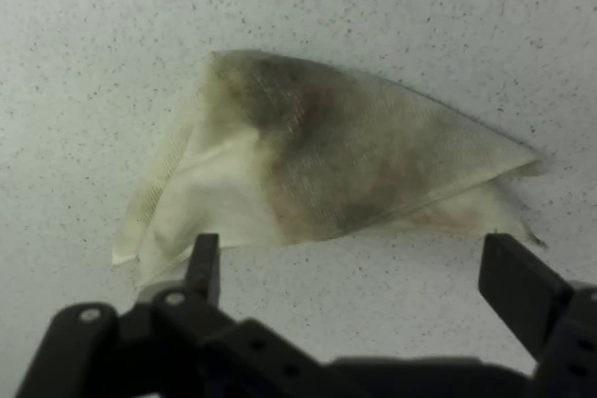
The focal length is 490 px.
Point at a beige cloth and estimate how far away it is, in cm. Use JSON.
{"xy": [312, 155], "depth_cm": 25.2}
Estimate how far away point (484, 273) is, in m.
0.161
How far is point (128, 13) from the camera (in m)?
0.259
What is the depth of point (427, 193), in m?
0.257
